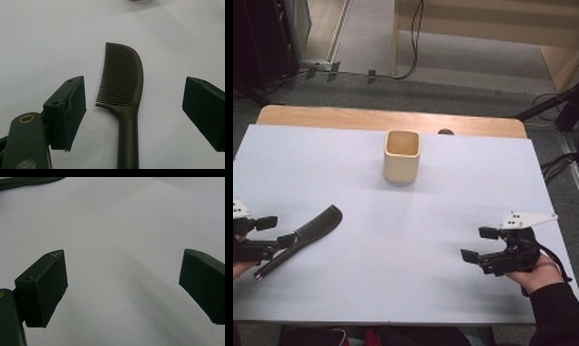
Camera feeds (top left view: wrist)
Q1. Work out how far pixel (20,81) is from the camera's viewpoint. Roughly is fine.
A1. Estimated at 0.16m.

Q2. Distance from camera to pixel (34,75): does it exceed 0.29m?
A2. No

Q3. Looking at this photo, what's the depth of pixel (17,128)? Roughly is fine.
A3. About 0.06m from the camera.

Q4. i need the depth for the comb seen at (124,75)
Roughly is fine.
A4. Around 0.19m.

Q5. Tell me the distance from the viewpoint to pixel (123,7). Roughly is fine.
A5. Looks like 0.29m.

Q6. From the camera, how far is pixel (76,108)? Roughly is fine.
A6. It's about 0.09m away.

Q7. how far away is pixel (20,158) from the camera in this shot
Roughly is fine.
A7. I'd say 0.05m.

